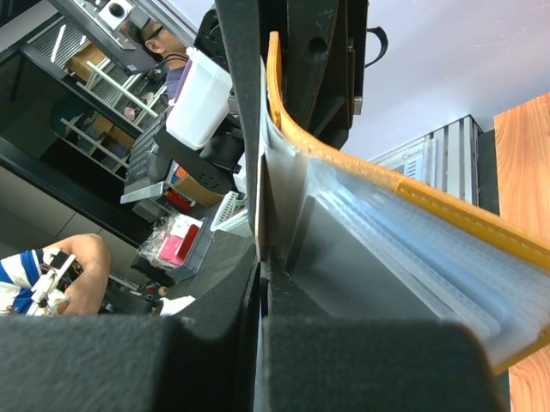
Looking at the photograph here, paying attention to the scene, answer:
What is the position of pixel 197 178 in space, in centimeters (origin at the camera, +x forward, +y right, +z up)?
(51.0, -10.6, 3.8)

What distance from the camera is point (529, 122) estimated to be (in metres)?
0.550

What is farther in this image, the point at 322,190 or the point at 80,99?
the point at 80,99

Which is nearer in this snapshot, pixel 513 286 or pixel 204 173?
pixel 513 286

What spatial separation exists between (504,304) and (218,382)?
0.269 ft

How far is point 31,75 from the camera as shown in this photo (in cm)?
403.7

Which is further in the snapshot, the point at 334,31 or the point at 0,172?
the point at 0,172

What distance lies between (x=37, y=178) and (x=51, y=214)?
0.421 meters

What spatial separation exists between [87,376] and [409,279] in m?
0.102

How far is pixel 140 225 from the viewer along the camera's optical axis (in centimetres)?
426.1

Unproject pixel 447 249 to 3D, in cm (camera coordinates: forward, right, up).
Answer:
(10.5, 4.9, -1.2)

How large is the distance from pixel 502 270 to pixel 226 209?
40.44 inches

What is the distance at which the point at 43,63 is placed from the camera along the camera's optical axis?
3920 mm

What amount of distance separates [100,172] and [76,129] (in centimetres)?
54.6

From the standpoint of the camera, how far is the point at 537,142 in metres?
0.517

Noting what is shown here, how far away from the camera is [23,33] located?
12.272ft

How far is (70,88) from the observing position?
13.220 feet

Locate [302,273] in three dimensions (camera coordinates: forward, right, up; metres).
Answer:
(0.145, 0.011, -0.026)

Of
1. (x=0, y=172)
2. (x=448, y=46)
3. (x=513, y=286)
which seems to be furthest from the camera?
(x=0, y=172)

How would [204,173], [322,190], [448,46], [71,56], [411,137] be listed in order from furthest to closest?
[71,56], [411,137], [448,46], [204,173], [322,190]

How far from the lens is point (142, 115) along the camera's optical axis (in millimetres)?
4217

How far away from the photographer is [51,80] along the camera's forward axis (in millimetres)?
4125

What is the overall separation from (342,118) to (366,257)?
0.100 meters
